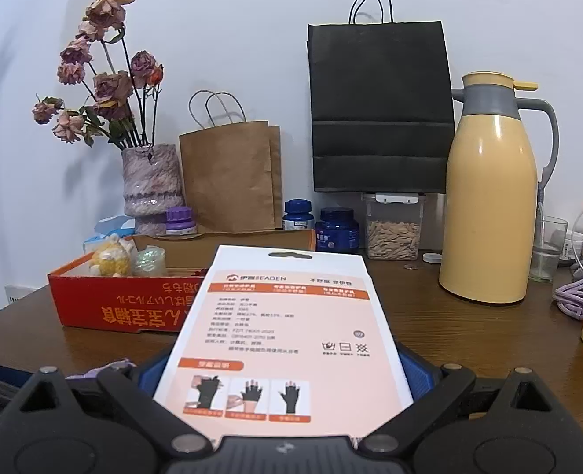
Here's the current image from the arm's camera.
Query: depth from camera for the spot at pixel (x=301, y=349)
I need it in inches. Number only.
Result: 4.5
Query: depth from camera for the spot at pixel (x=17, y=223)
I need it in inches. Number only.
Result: 33.8
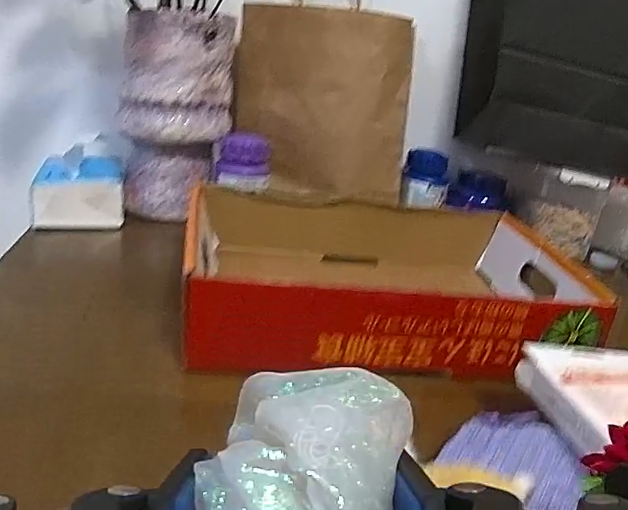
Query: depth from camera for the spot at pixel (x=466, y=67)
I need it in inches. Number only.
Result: 28.9
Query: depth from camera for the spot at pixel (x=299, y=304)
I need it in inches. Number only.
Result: 15.0
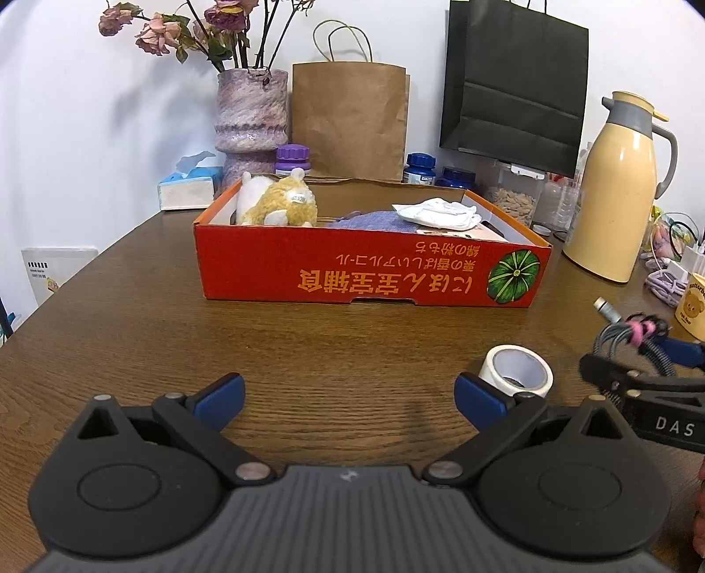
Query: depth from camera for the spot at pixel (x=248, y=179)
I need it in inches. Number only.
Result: 13.1
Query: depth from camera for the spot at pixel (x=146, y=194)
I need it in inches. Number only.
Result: 24.9
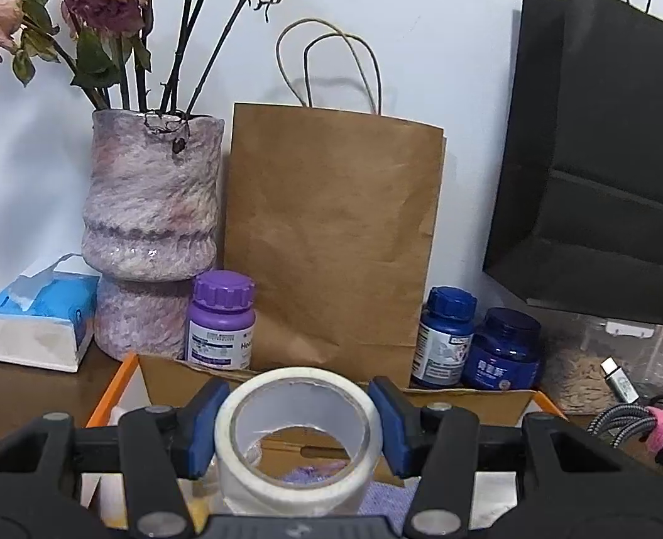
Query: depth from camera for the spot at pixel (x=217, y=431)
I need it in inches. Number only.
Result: 4.6
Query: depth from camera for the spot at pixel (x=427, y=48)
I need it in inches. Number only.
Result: 17.7
